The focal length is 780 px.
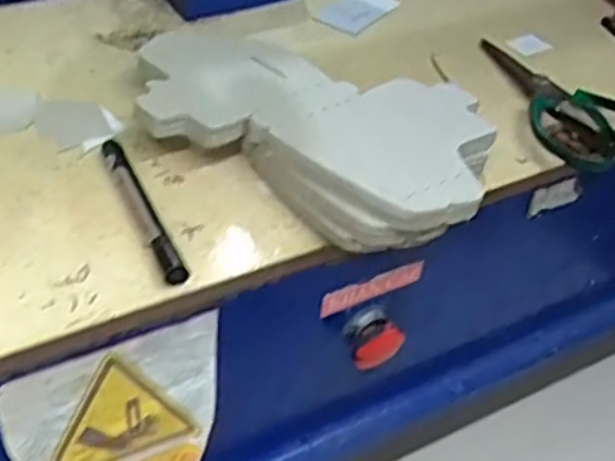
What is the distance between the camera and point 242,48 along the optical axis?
59.7 centimetres

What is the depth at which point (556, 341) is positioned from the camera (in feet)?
2.28

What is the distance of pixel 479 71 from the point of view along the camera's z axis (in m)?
0.69

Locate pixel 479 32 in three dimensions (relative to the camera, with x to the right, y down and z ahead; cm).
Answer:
(15.6, -18.1, 71.5)

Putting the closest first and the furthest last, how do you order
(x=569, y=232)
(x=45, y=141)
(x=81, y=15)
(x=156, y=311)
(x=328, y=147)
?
(x=156, y=311) < (x=328, y=147) < (x=45, y=141) < (x=569, y=232) < (x=81, y=15)

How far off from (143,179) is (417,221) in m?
0.19

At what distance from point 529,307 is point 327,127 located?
273mm

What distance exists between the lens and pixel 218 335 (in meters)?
0.46

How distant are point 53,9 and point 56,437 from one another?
16.70 inches

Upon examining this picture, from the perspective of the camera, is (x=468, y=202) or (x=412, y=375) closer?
(x=468, y=202)

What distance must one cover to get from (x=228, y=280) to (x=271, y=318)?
5.3 cm

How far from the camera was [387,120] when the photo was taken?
0.52 metres

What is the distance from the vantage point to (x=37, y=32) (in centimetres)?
66.7

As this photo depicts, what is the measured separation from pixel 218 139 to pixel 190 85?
0.06 m

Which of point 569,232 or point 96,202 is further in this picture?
point 569,232

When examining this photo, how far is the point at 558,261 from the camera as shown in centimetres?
64.3

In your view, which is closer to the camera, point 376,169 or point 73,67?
point 376,169

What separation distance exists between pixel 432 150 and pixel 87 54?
32.0 cm

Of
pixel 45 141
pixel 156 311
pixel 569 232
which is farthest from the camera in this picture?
pixel 569 232

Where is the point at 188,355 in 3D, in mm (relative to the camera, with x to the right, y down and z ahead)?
(-70, 74, 456)

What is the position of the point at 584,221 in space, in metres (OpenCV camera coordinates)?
(0.215, -0.007, 0.614)

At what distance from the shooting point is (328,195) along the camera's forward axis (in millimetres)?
477

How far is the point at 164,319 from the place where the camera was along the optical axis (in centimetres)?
42.3
